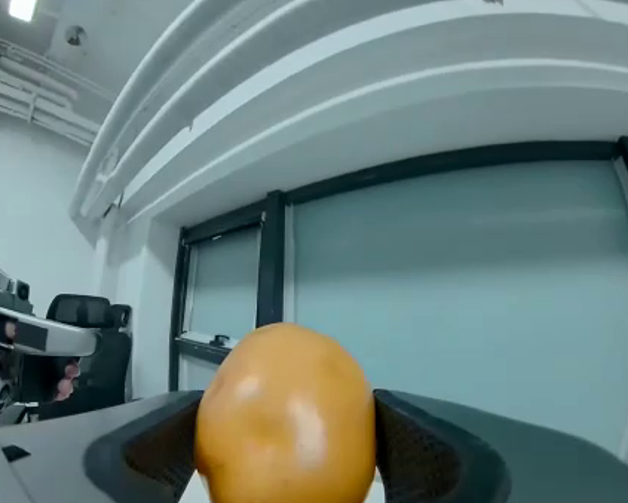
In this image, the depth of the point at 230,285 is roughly 133.9 centimeters.
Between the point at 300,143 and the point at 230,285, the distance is 93.2 centimeters.
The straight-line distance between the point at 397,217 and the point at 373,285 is 31.2 centimeters.
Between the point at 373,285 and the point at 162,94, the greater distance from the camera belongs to the point at 162,94.
